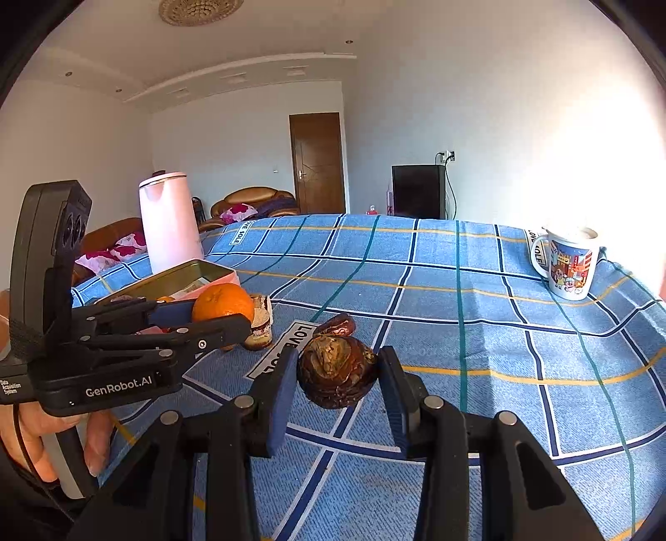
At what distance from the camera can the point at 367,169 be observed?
3217mm

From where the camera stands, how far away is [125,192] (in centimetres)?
268.1

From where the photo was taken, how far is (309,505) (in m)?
0.10

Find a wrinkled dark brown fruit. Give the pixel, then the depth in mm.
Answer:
(336, 371), 105 mm

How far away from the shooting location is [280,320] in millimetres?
279

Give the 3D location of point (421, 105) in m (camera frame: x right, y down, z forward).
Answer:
(0.693, -1.472, 1.606)

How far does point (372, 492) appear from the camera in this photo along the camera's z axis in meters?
0.10

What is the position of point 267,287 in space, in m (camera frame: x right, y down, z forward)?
(-0.099, 0.002, 0.359)

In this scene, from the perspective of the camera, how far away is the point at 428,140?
1683 millimetres

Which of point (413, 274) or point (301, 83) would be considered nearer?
point (413, 274)

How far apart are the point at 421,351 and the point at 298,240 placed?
35.4 cm

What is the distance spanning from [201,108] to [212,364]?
16.039 feet

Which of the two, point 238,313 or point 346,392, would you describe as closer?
point 346,392

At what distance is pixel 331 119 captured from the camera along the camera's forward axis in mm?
3846

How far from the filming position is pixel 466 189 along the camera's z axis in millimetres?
1418

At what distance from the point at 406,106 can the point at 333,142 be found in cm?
246.6

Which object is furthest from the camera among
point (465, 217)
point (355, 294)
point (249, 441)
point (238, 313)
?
point (465, 217)

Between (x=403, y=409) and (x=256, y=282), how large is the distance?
13.47 inches
